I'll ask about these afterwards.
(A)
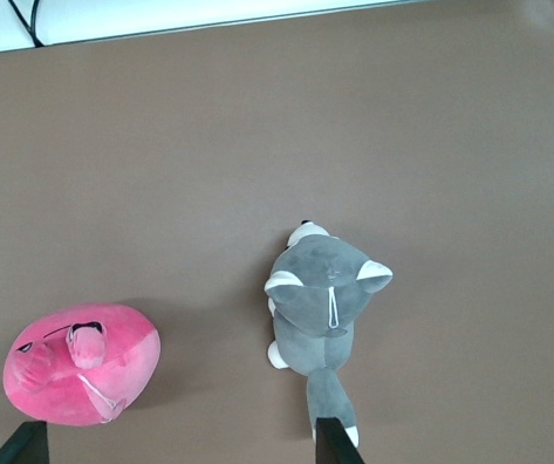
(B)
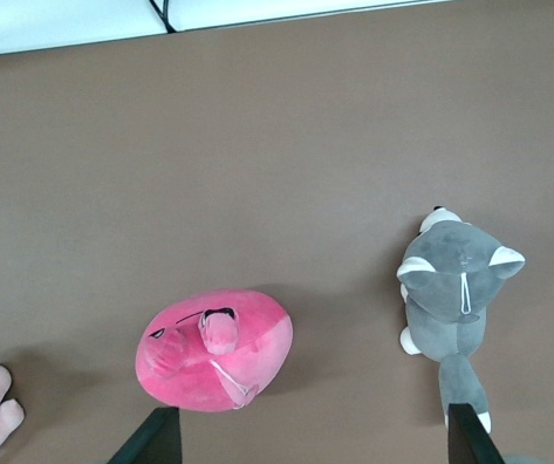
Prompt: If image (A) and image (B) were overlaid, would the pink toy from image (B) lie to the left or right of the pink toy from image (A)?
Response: right

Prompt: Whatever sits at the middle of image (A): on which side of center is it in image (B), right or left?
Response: right

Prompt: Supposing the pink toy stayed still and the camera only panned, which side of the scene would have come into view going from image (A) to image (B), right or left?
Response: left

